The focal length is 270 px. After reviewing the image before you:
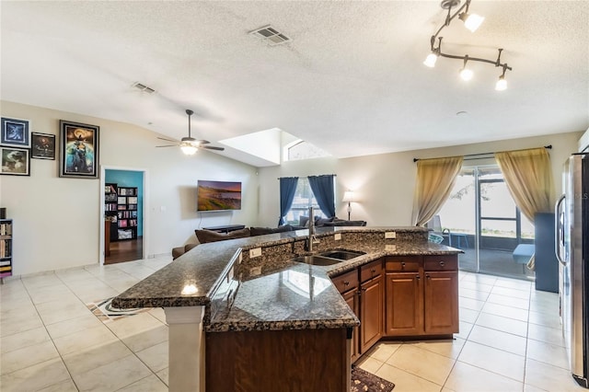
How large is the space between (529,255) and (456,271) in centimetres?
289

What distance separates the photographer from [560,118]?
378 cm

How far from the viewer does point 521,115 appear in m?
3.80

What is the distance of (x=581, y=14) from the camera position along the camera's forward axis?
6.61 feet

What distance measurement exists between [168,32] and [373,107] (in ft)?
9.01

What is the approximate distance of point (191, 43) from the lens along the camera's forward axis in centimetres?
279

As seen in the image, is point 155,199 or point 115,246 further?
point 115,246

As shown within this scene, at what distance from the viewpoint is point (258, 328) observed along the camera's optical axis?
3.88 ft

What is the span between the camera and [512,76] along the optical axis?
2910 mm

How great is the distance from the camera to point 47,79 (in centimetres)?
391

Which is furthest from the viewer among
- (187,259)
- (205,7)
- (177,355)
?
(205,7)

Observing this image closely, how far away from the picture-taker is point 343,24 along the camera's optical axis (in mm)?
2324

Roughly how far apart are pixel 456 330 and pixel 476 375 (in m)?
0.51

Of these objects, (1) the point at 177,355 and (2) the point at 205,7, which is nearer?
(1) the point at 177,355

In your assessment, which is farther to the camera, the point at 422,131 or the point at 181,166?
the point at 181,166

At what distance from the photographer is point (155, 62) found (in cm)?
325

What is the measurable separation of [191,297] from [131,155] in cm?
608

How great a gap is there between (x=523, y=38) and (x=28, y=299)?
6.50 meters

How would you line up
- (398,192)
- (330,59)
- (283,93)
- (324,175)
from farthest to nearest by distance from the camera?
(324,175)
(398,192)
(283,93)
(330,59)

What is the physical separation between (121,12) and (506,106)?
4507mm

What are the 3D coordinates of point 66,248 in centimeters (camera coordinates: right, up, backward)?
(-440, -102, -523)

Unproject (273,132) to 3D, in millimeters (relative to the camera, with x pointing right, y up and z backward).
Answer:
(-619, 1886, -8109)

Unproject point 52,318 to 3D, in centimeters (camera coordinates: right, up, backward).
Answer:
(-285, -145, -320)
